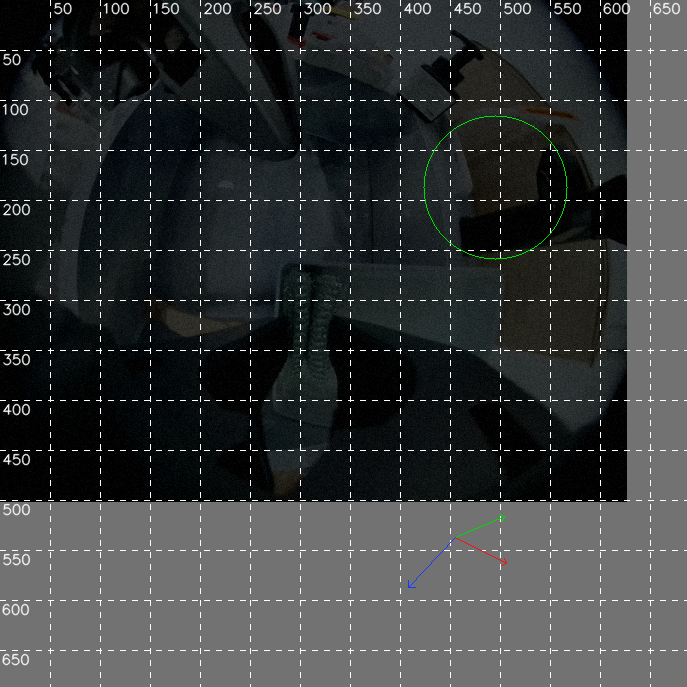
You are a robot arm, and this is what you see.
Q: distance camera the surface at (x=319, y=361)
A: Roughly 0.093 meters
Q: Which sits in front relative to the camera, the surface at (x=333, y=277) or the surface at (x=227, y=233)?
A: The surface at (x=333, y=277)
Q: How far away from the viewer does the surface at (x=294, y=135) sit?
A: Roughly 0.073 meters
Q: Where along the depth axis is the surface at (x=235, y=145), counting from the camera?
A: Roughly 0.202 meters
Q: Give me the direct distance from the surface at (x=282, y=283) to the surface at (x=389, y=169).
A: Roughly 0.239 meters
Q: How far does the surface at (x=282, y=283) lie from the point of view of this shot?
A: Roughly 0.129 meters
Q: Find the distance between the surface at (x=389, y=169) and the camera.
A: Roughly 0.214 meters
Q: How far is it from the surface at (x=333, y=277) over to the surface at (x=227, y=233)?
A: Roughly 0.159 meters
